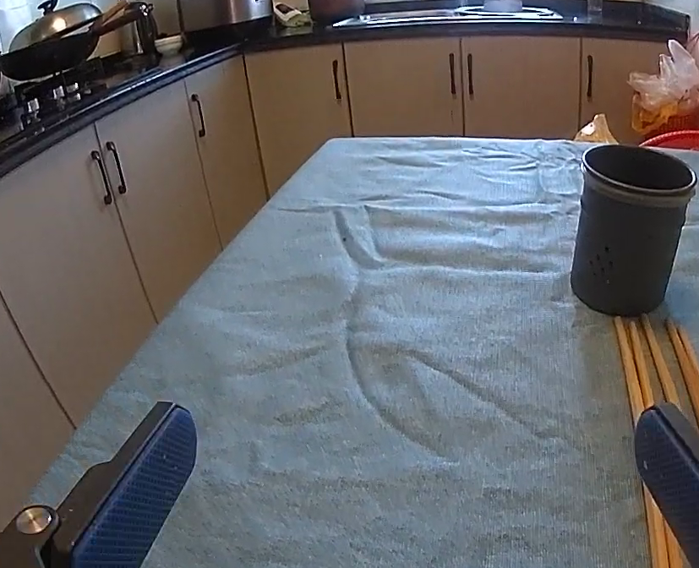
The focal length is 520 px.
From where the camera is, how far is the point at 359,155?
65.3 centimetres

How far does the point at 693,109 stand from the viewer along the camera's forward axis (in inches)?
43.64

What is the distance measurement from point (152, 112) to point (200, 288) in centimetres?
98.4

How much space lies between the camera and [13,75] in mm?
1097

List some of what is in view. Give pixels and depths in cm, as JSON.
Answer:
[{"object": "blue-grey tablecloth", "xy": [388, 454], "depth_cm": 26.6}, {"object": "dark grey cylindrical utensil holder", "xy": [630, 237], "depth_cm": 29.7}]

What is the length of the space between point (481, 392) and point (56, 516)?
258mm

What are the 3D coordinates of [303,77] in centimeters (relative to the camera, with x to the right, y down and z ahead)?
(-16.6, -67.6, 161.6)

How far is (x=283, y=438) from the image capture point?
28.2 centimetres

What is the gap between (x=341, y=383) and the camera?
31.5cm

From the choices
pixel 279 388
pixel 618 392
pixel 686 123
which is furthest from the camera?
pixel 686 123

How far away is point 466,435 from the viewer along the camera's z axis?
0.270m

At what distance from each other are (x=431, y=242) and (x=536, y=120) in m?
1.248

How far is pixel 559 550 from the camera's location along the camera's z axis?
0.200 meters

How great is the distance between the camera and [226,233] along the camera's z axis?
64.86 inches

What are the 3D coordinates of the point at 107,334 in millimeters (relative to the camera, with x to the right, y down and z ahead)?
(-572, 122, 1127)

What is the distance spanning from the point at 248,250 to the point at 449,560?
33.1 centimetres

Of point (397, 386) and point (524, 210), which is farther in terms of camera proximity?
point (524, 210)

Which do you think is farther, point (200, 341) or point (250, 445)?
point (200, 341)
